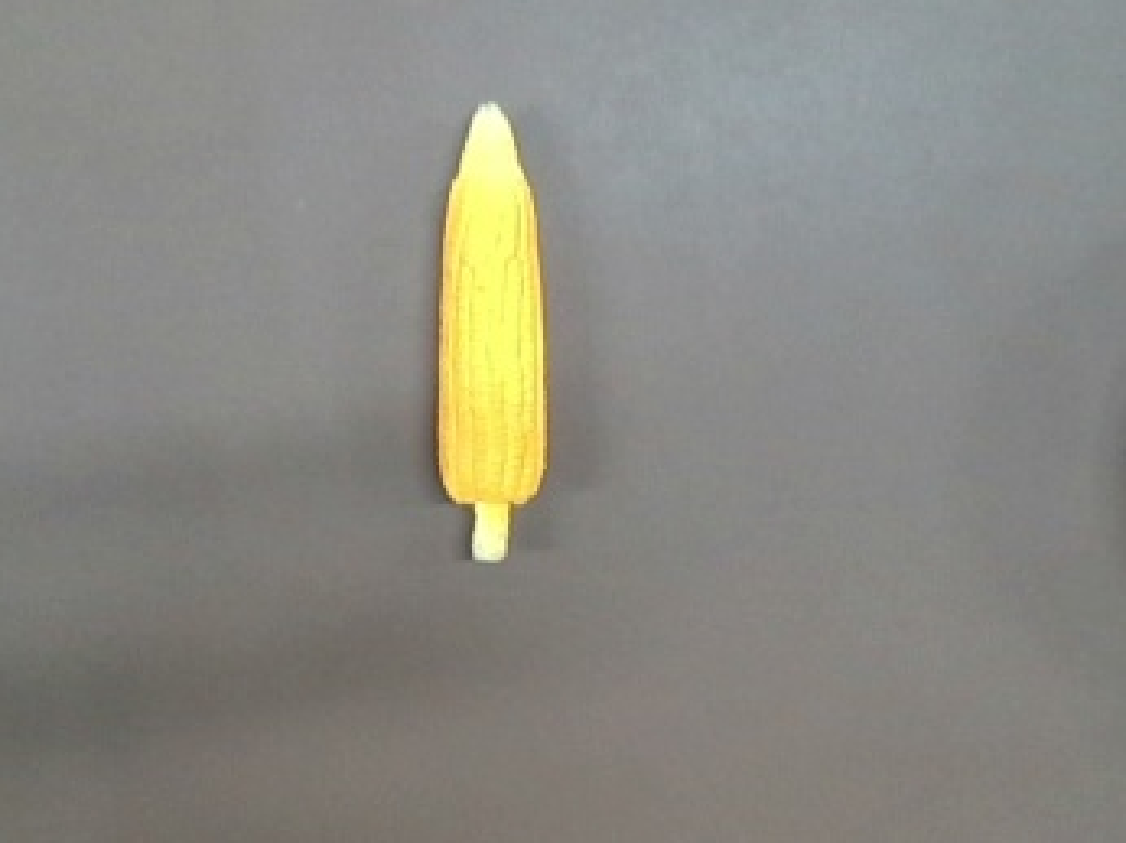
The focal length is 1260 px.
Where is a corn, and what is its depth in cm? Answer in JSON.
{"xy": [489, 411], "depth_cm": 56.6}
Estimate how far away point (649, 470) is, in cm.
62.0
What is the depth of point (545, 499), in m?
0.624
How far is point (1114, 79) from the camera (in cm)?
57.4
